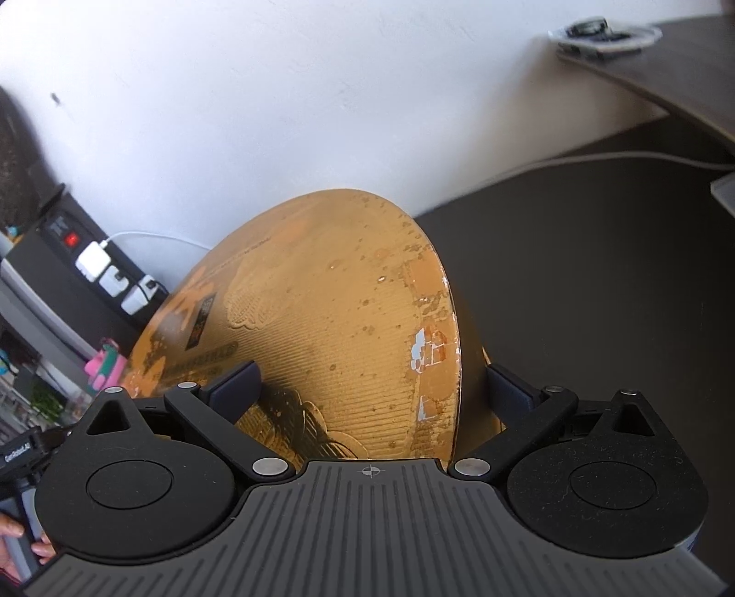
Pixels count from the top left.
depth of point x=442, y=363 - 4 in
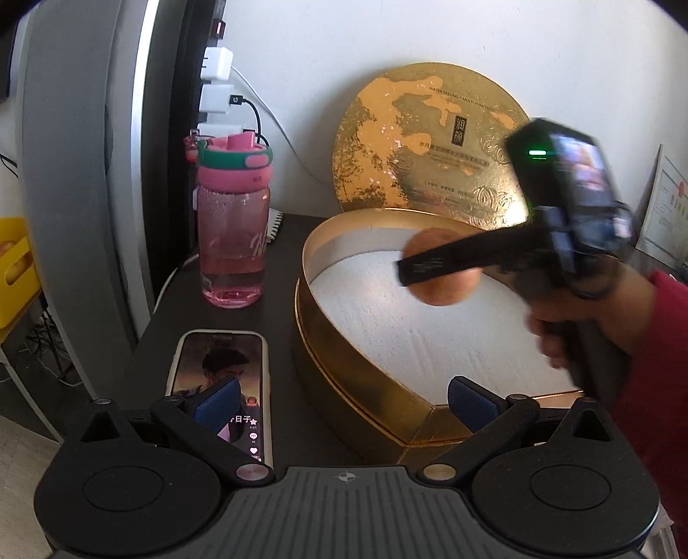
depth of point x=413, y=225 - 17 in
